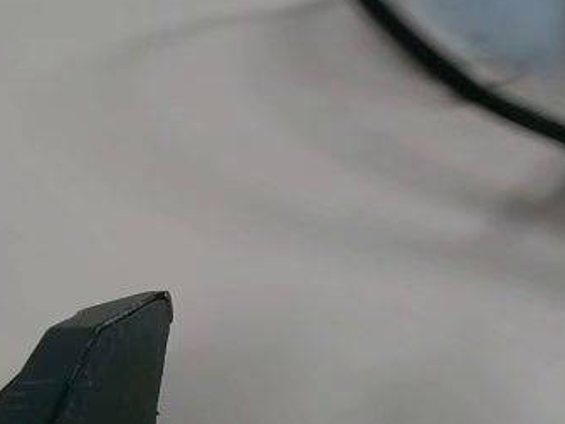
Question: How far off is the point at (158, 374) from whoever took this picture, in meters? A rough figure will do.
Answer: Roughly 0.10m

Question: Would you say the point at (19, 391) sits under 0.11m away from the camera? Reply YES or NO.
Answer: YES

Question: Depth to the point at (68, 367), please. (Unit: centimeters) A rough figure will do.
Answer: Roughly 7cm

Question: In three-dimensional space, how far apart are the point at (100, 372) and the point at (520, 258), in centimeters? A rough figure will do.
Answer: Roughly 16cm

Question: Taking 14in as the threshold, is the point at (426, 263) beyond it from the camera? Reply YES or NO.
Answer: NO

